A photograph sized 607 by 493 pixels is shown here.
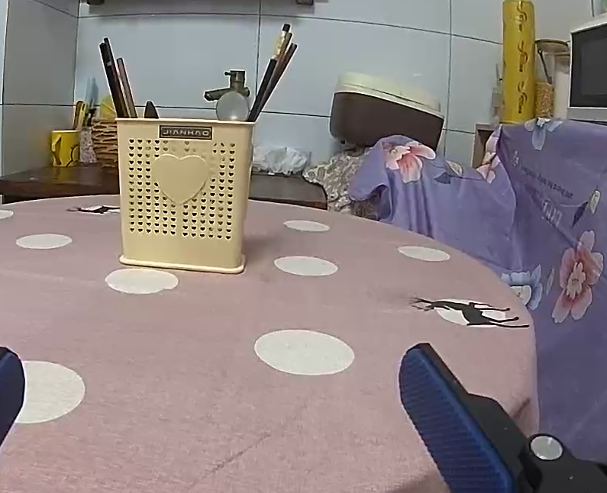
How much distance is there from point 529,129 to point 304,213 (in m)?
0.633

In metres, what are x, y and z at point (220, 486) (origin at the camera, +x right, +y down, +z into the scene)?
(-0.033, 0.110, 0.192)

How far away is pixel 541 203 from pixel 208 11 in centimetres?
106.1

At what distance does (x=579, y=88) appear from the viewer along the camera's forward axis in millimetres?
929

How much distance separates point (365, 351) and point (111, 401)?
182 mm

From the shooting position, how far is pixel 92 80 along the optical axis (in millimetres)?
1263

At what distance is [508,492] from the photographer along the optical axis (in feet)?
0.222

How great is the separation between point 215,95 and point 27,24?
0.556 m

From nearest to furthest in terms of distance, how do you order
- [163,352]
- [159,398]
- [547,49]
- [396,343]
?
[159,398], [163,352], [396,343], [547,49]

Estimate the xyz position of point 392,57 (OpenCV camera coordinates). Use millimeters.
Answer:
(286, -556, 1316)

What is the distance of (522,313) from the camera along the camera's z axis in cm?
42.6

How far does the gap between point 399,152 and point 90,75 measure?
3.257 feet

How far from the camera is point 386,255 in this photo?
594 millimetres

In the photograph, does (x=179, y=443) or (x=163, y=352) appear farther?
(x=163, y=352)

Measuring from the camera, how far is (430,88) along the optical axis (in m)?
1.342

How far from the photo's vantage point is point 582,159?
2.581 feet

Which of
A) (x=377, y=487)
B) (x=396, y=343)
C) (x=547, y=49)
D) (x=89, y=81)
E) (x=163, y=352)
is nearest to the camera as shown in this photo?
(x=377, y=487)

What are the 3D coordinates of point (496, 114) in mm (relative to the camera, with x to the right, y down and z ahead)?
(618, -394, 1340)

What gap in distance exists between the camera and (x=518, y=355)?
1.120ft

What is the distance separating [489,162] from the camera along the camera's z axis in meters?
1.149

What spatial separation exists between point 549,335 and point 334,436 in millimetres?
680

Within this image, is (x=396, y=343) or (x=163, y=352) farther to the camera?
(x=396, y=343)

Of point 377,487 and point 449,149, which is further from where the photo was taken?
point 449,149
